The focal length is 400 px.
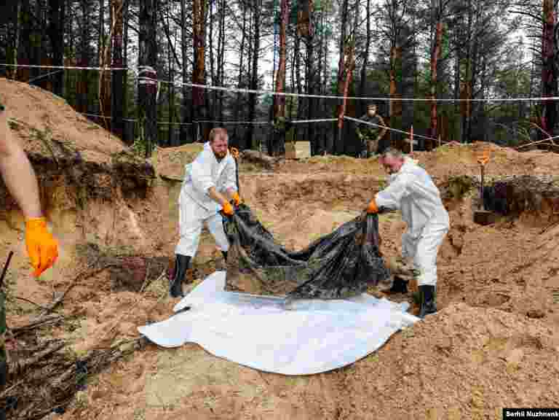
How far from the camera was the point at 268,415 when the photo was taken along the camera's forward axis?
2282 millimetres

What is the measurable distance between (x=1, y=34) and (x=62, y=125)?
11.4 metres

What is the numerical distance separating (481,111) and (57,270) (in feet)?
92.1

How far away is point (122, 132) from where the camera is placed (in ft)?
36.3

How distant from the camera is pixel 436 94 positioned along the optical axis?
67.6ft

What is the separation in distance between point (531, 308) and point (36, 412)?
385 cm

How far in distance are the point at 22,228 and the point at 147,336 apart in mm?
2247

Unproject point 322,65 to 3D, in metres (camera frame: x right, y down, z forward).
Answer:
(2.79, -9.24, 25.96)

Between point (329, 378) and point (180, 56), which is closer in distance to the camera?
point (329, 378)

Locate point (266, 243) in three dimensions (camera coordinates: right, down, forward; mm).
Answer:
(-121, 318, 3889)

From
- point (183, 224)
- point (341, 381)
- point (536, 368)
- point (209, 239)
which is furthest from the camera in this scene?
point (209, 239)

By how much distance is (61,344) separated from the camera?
3.17 meters

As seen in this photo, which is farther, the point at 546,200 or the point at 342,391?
the point at 546,200

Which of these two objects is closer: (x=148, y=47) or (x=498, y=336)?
(x=498, y=336)

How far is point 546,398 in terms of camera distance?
201cm

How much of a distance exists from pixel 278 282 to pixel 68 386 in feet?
5.75

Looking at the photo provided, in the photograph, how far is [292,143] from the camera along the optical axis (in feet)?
34.0

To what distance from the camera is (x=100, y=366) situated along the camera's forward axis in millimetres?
2761

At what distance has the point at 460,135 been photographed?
28.2 m

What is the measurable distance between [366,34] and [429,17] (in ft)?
10.3

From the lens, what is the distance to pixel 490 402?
2.03 meters

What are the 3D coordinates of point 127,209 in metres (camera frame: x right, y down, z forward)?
(-2.12, -0.01, 5.68)

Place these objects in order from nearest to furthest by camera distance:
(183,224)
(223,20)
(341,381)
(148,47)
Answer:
(341,381) < (183,224) < (148,47) < (223,20)
